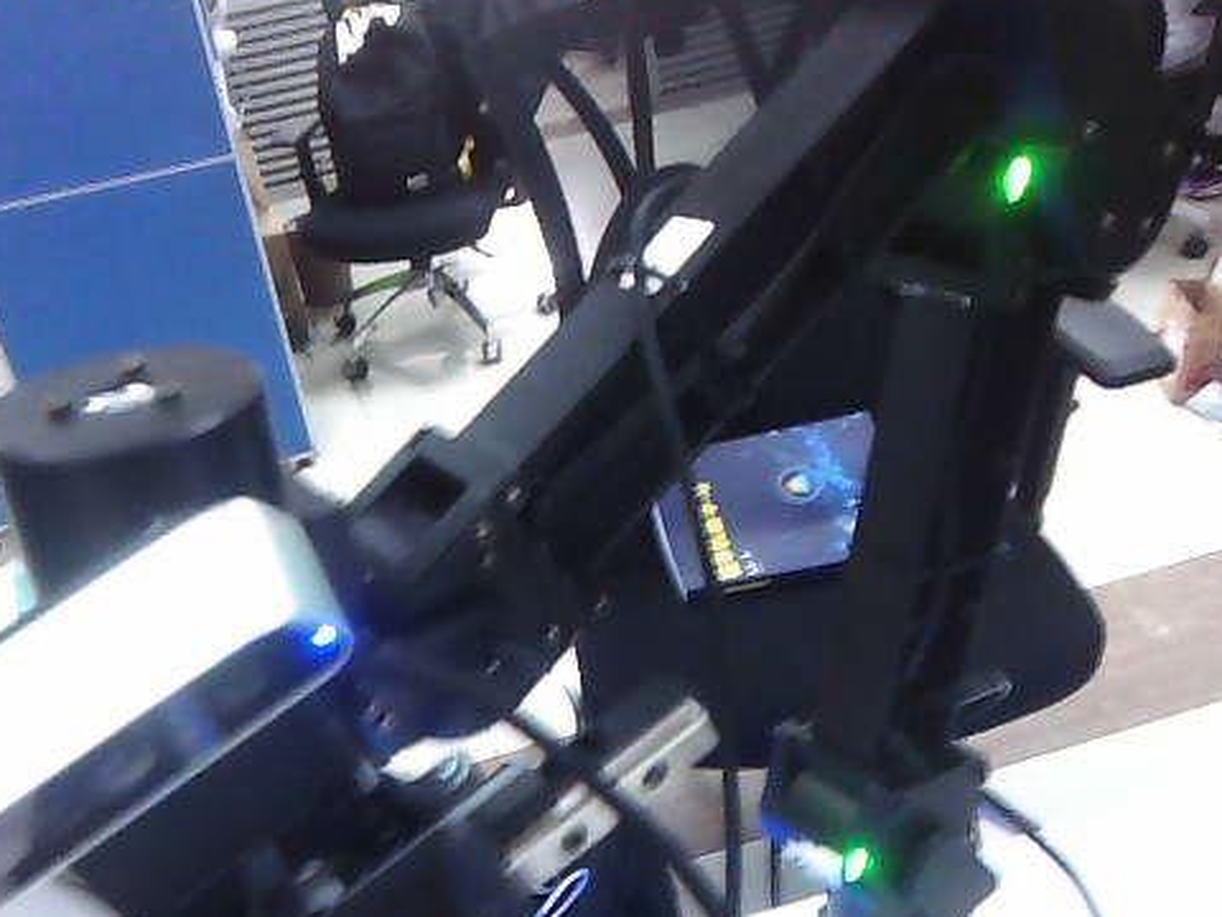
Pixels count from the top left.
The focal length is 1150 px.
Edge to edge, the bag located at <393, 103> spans 32.3 cm.
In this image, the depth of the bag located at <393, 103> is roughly 257.6 cm.
